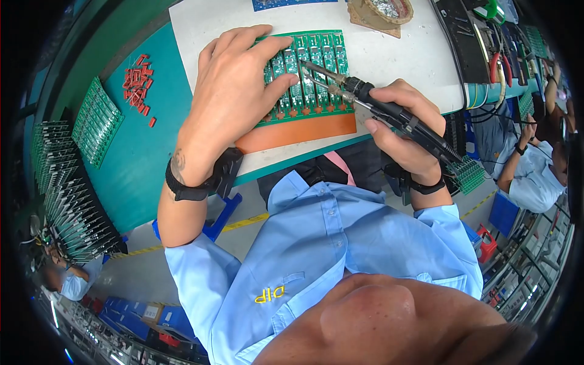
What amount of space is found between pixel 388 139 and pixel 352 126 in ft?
0.30

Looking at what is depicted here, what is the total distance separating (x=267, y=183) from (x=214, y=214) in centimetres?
74.4

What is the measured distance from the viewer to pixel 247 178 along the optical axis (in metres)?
0.28

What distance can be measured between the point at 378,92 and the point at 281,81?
108 mm

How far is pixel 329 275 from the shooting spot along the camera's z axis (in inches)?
8.07

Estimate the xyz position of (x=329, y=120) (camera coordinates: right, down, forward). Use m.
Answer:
(0.045, -0.084, 0.250)

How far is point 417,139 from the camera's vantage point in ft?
0.52

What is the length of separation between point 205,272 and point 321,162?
0.41 metres

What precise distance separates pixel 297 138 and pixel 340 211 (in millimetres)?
184

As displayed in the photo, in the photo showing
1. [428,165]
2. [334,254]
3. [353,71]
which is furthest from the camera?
[334,254]

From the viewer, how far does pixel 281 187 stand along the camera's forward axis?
0.47 metres

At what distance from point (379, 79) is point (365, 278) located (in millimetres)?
261

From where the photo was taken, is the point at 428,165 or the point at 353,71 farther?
the point at 353,71

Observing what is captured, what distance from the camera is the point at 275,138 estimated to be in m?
0.26

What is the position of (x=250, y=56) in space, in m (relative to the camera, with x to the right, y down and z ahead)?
(-0.043, -0.113, 0.141)

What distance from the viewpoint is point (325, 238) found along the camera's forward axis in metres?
0.34

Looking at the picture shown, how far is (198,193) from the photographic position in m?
0.19

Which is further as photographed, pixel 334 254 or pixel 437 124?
pixel 334 254

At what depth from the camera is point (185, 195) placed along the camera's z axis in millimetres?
178

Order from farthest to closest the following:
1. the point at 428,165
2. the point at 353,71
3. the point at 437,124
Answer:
1. the point at 353,71
2. the point at 428,165
3. the point at 437,124

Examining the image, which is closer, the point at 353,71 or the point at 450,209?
the point at 353,71

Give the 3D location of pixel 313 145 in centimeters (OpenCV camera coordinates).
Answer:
(2.3, -4.8, 26.1)

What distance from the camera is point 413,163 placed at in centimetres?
18.2
